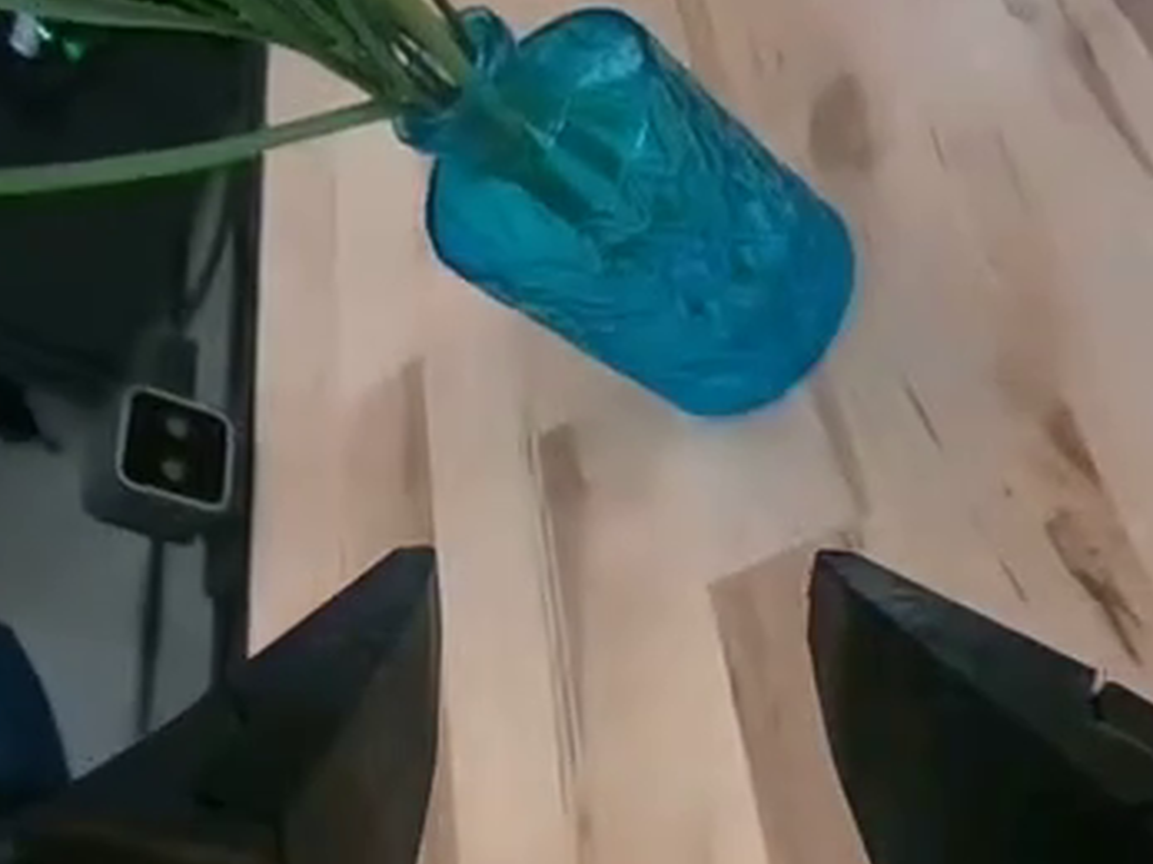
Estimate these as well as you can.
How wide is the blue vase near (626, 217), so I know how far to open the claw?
Approximately 58 millimetres.
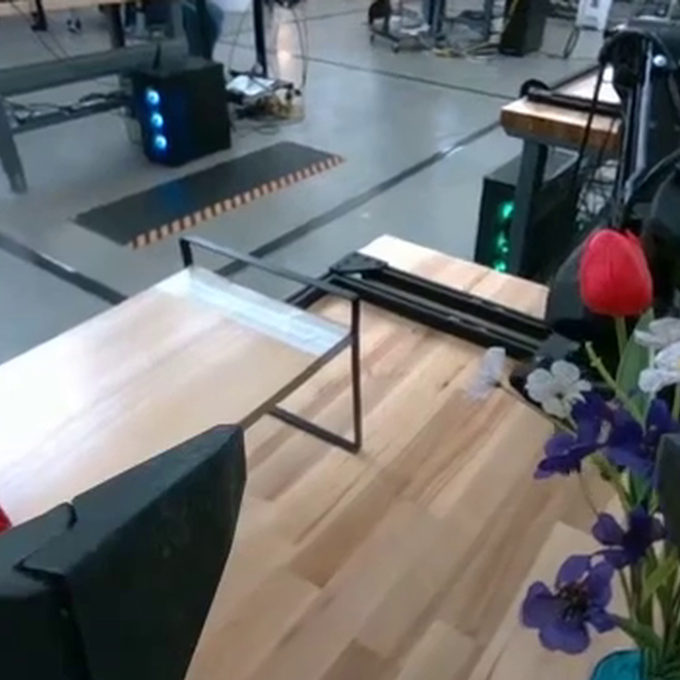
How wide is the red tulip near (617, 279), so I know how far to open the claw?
Approximately 35 millimetres.
